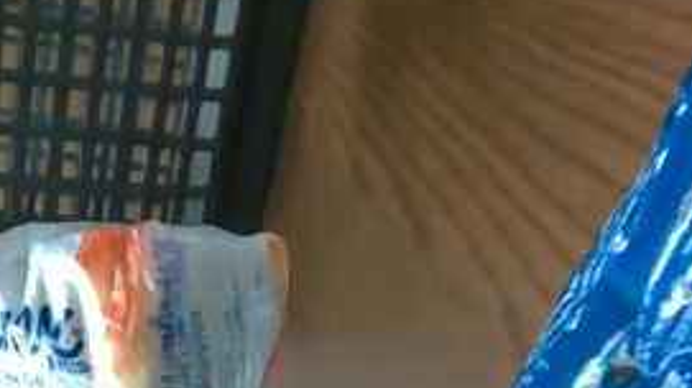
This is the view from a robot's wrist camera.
is point (404,85) further away than 70 cm from cam
(Y/N)
N.

does the camera sit more than 40 cm from point (639,368)
(Y/N)
N.

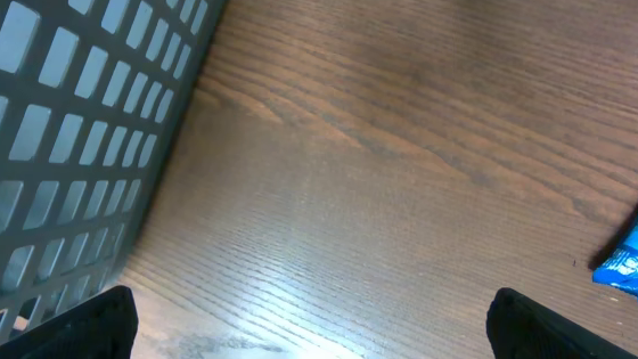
is point (108,157) further away than 10 cm from cam
(Y/N)
Y.

does the camera sit more than 46 cm from point (289,99)
(Y/N)
N.

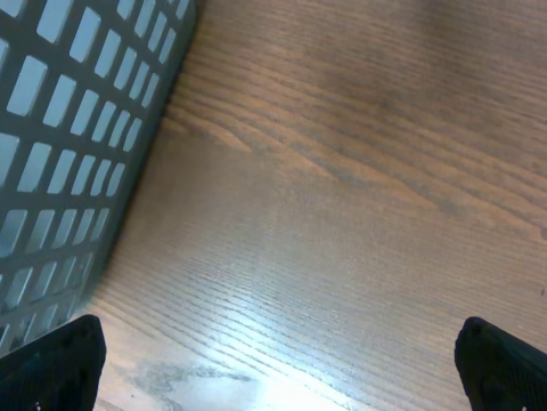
is point (41,317) further away than 64 cm from cam
(Y/N)
N.

does the camera sit more than 10 cm from point (83,70)
(Y/N)
Y.

